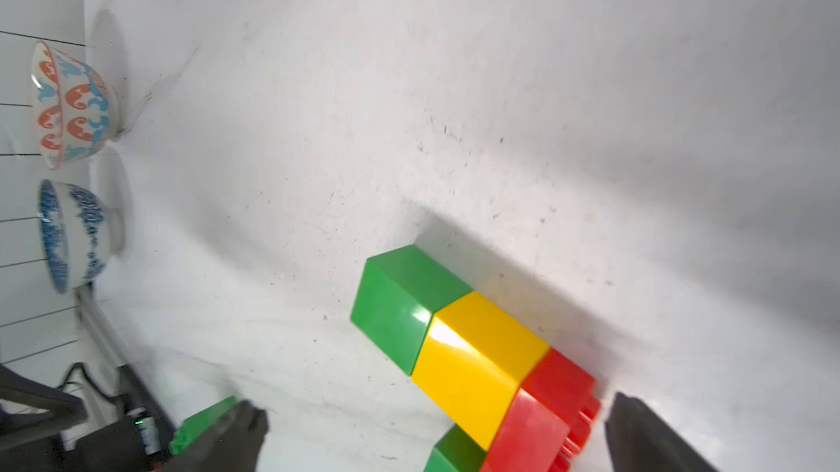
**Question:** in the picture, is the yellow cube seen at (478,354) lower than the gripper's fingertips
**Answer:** No.

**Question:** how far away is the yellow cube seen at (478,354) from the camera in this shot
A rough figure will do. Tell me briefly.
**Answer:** 136 millimeters, roughly.

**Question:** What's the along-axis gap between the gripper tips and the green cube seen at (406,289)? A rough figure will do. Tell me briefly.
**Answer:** Roughly 60 millimeters.

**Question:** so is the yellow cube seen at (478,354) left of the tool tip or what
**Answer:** no

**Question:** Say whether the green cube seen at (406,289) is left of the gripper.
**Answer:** yes

